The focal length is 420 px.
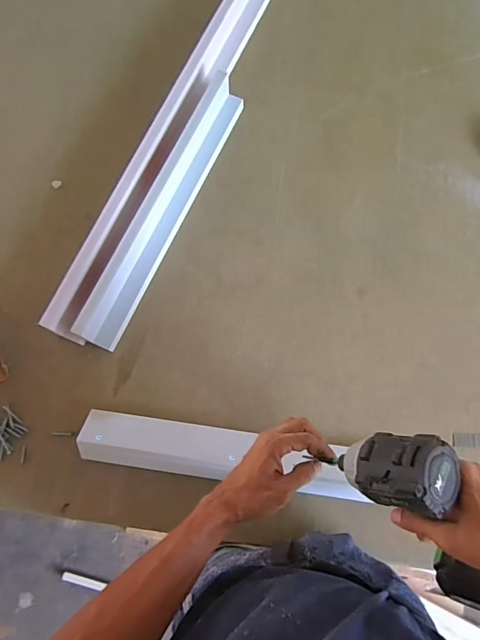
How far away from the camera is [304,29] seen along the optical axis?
2.624 ft

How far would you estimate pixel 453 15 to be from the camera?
0.796m

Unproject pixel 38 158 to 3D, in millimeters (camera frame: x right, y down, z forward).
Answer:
(-334, -269, 732)

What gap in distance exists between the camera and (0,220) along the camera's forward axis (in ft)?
2.328

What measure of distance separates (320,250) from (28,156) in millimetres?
510

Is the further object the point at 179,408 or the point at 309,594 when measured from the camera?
the point at 179,408

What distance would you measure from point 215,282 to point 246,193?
167mm

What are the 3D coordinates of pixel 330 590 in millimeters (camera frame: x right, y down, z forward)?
(86, 258, 393)

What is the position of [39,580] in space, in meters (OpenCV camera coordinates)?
(-0.608, 0.792, 1.286)

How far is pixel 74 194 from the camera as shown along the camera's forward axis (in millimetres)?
736

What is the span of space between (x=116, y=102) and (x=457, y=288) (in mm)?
659

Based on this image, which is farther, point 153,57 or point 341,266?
point 153,57

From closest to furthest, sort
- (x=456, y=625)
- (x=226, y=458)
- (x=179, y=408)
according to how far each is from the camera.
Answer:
(x=226, y=458) < (x=179, y=408) < (x=456, y=625)

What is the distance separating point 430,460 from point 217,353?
1.220ft

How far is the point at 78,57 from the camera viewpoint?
782 mm

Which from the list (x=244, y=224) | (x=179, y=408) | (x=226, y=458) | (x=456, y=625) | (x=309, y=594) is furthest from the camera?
(x=456, y=625)

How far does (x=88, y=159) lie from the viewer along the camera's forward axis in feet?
2.436

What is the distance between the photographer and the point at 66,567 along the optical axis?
127.0cm

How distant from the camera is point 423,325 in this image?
25.97 inches

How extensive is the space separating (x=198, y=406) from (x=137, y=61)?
2.037 ft

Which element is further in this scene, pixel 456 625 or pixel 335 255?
pixel 456 625

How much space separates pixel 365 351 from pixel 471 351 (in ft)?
0.537

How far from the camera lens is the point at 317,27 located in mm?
801
